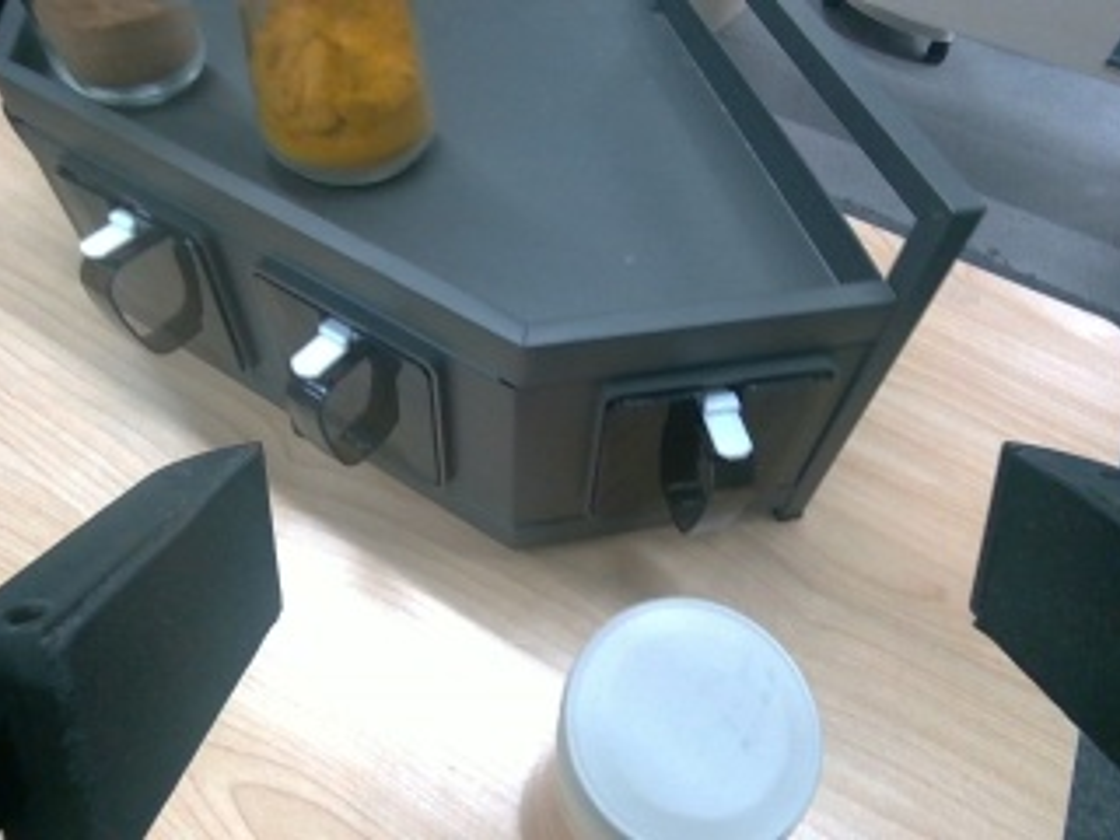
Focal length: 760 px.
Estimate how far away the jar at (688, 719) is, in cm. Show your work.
Physical size ≈ 5.3 cm
Endpoints: (561, 719), (820, 719)
Apparent size = 820 - 561 = 259 px
Distance from the camera = focal length · physical size / apparent size = 760 · 5.3 / 259 = 15.6 cm
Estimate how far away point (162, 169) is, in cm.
25.6
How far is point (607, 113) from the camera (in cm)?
31.5
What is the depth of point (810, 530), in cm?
33.8
